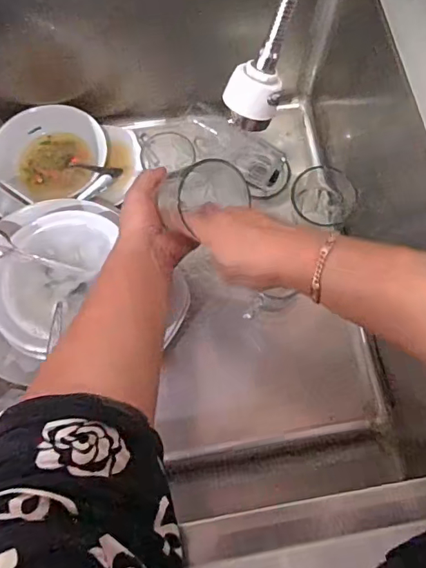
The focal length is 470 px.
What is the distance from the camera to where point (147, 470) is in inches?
12.12

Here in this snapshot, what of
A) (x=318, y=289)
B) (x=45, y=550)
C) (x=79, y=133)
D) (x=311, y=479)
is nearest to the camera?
(x=45, y=550)

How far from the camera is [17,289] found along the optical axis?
53.8cm

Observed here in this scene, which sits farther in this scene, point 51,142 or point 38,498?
point 51,142

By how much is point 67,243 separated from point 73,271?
1.31 inches

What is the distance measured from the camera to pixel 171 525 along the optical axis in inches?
11.90

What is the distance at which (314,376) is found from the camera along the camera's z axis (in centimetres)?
62.8

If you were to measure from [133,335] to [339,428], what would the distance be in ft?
1.15

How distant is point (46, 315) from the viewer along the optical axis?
1.768ft

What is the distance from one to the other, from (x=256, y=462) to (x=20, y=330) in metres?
0.32

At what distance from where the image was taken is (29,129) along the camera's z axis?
2.132 feet

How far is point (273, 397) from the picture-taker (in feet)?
2.08

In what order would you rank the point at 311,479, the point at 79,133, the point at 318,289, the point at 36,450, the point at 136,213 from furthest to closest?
the point at 79,133, the point at 311,479, the point at 136,213, the point at 318,289, the point at 36,450

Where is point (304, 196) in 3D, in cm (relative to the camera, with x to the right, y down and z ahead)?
(12.8, -12.4, 63.5)

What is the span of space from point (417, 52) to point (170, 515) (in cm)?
41.8

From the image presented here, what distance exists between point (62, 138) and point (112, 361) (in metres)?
0.45

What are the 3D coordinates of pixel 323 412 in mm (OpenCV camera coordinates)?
(140, 157, 619)

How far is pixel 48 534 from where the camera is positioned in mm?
253

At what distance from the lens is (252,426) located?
0.67m

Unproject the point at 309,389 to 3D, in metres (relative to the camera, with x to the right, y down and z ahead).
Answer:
(0.125, 0.130, 0.628)

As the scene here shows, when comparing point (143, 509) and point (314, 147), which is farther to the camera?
point (314, 147)

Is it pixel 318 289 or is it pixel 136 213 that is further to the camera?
pixel 136 213

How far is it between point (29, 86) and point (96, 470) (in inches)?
20.91
